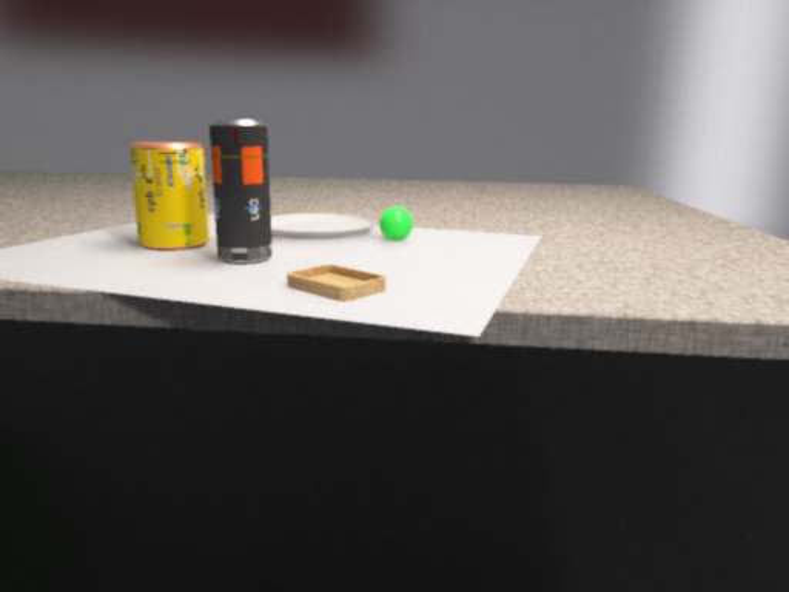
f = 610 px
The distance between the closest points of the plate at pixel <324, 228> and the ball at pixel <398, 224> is 1 in.
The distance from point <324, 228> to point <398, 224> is 5 in.
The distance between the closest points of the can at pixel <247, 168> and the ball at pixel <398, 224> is 6 in.
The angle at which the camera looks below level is 15 degrees.
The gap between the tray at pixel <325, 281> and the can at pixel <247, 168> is 3 in.
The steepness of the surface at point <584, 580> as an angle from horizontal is 0 degrees.
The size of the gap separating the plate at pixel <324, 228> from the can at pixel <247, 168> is 3 in.
